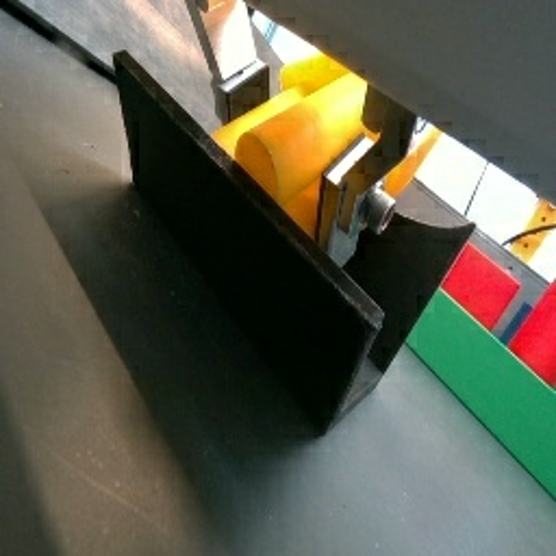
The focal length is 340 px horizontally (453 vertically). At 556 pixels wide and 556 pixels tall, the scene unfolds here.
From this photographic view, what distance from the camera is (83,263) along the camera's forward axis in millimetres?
90

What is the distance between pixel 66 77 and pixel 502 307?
1.419ft

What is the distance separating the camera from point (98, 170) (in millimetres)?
141

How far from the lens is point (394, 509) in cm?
10.2

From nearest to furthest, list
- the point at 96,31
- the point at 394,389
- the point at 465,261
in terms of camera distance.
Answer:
the point at 394,389 < the point at 96,31 < the point at 465,261

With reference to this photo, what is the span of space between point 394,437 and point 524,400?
20.0 cm

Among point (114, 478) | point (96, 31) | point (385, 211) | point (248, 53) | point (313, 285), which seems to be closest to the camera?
point (114, 478)

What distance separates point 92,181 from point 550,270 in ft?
7.472

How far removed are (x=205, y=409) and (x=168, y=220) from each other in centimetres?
7.6

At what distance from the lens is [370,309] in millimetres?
77

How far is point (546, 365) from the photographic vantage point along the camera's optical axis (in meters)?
0.338

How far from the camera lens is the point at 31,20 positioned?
9.61 inches

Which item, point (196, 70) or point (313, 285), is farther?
point (196, 70)

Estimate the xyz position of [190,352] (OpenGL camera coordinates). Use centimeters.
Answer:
(-2.2, -1.5, -9.2)

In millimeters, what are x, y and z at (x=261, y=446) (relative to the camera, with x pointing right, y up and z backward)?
(-2, -31, -84)

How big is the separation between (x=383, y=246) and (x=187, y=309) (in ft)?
0.344

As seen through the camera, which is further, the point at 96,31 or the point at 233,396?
the point at 96,31

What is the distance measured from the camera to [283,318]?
10.0 cm

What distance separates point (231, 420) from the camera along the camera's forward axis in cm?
8.4

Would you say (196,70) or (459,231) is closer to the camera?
(459,231)

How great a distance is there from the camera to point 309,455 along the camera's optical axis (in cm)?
9.4

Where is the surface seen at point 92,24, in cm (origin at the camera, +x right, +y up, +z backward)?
(-14.9, 15.8, -27.9)

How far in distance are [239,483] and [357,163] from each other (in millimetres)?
74
